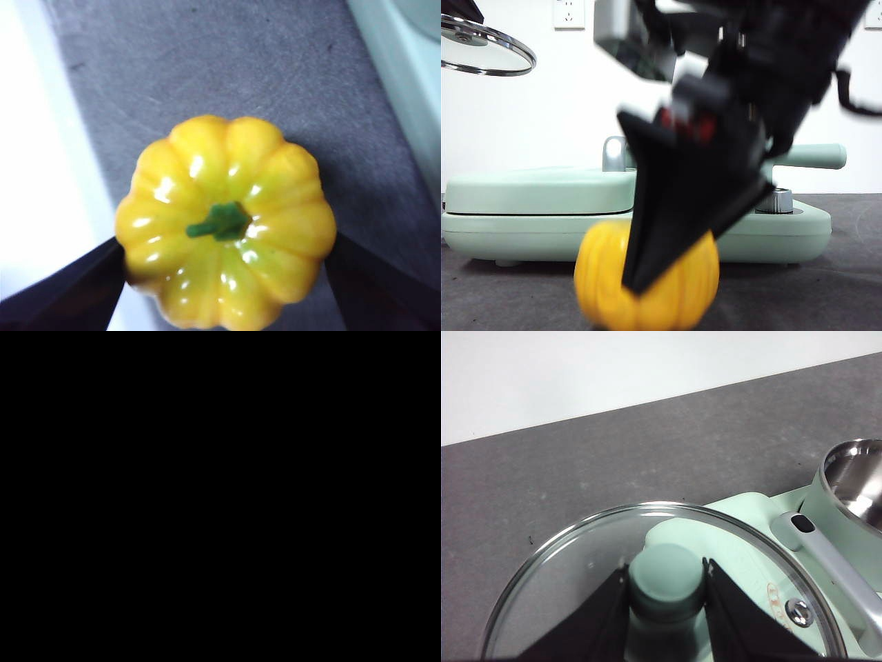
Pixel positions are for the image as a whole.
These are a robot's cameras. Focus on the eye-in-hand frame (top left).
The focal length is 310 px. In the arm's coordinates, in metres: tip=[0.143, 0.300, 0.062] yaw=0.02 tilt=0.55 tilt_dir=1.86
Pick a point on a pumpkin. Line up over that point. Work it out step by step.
Pumpkin: at (225, 220)
Going straight down, the gripper lands at: (228, 239)
Error right in the picture ≈ 0.003 m
Error up in the picture ≈ 0.008 m
Picture right, in the arm's axes = (cos(yaw), sin(yaw)) = (cos(0.02), sin(0.02)) = (1.000, 0.020)
Picture up, in the arm's axes = (-sin(yaw), cos(yaw)) = (-0.020, 1.000)
Move = error right × picture right + error up × picture up = 0.003 × (1.000, 0.020) + 0.008 × (-0.020, 1.000) = (0.003, 0.008) m
Goal = tip + move = (0.143, 0.300) + (0.003, 0.008) = (0.146, 0.308) m
Length of the move = √(0.003² + 0.008²) = 0.009 m
Lined up before the move (within 0.02 m)? 0.009 < 0.02, so yes
